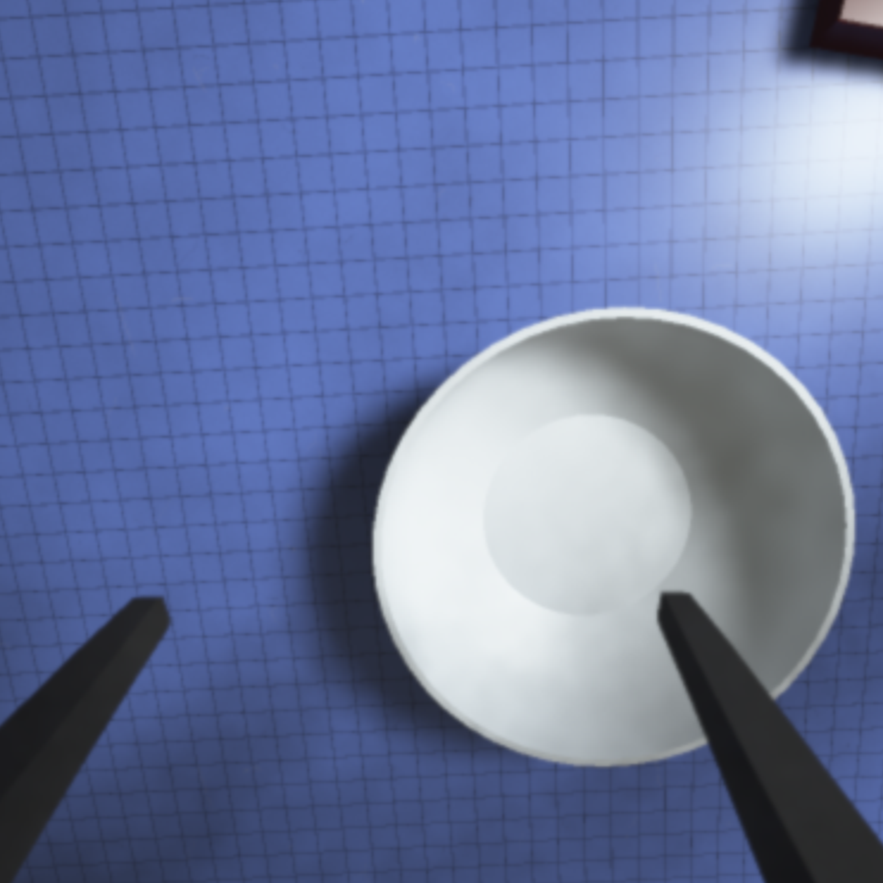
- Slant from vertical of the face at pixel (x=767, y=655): 13°
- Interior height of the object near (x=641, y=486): 0.038 m
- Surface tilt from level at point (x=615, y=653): 32°
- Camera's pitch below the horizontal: 81°
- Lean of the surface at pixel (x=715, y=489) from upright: 63°
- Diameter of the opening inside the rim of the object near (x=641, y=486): 0.137 m
